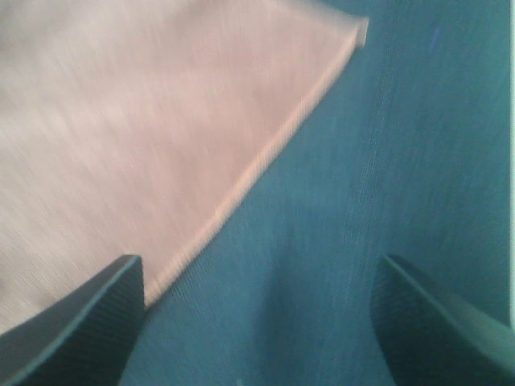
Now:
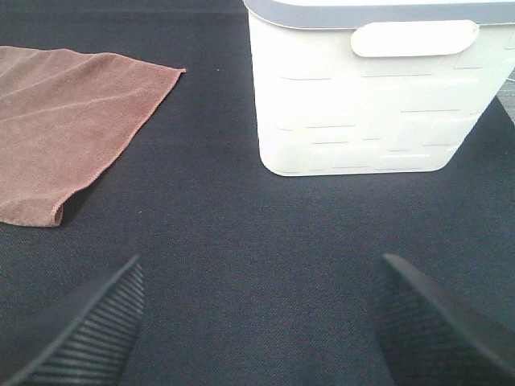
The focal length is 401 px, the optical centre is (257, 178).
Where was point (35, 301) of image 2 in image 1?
out of view
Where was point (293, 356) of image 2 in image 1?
out of view
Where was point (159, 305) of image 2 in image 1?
out of view
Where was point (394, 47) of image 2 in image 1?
out of view
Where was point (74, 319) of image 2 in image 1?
on the gripper
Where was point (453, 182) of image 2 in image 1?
out of view
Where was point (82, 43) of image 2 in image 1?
out of view
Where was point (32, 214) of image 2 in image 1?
out of view
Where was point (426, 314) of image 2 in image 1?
on the gripper
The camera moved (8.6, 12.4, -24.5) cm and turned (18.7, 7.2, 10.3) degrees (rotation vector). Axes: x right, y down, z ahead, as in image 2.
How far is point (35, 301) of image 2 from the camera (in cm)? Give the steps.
Match in image 1: out of view, so can't triangulate
Depth ≈ 32.8 cm
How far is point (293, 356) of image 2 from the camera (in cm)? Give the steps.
Match in image 1: out of view, so can't triangulate
Depth ≈ 30.6 cm
